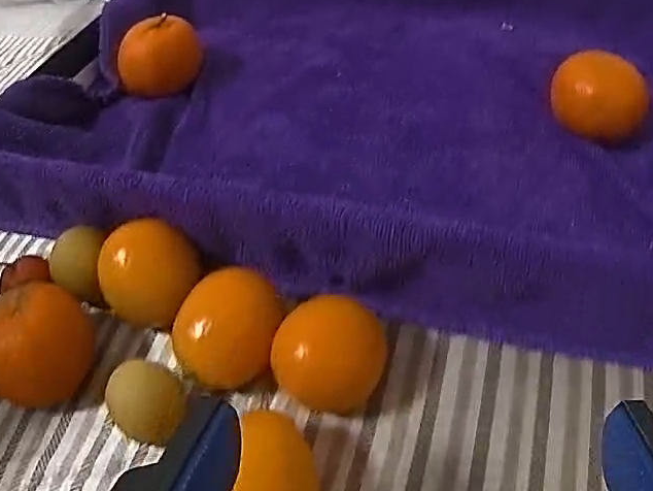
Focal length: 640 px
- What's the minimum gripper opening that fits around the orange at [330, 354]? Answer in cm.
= 3.0
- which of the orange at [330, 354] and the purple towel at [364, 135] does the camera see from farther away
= purple towel
